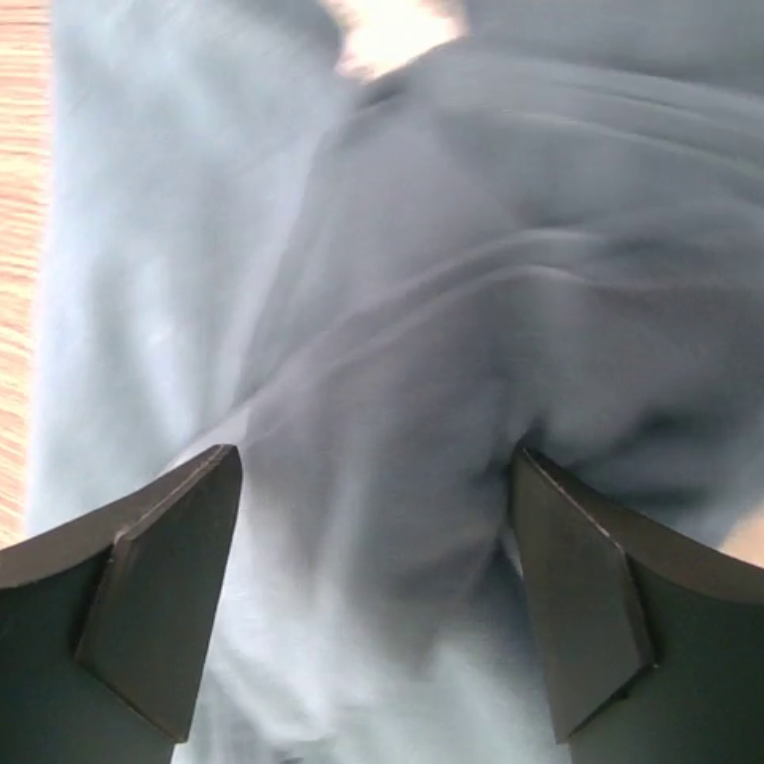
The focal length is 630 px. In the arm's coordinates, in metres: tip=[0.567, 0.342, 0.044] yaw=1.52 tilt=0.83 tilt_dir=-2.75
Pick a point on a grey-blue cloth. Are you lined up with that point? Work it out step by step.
Grey-blue cloth: pixel (591, 237)
Where the gripper would land if it went straight down: (374, 454)
Gap right in the image: about 0.046 m
Gap up in the image: about 0.050 m
Image right, in the arm's axes = (cos(yaw), sin(yaw)) = (cos(1.52), sin(1.52)) = (0.051, 0.999)
Image up, in the arm's axes = (-sin(yaw), cos(yaw)) = (-0.999, 0.051)
Move = gap right * image right + gap up * image up = 0.046 * (0.051, 0.999) + 0.050 * (-0.999, 0.051) = (-0.048, 0.049) m
New position = tip + move = (0.567, 0.342) + (-0.048, 0.049) = (0.519, 0.391) m
Length of the move = sqrt((-0.048)^2 + 0.049^2) = 0.069 m
Lined up (within 0.02 m)? 0.069 >= 0.02, so no
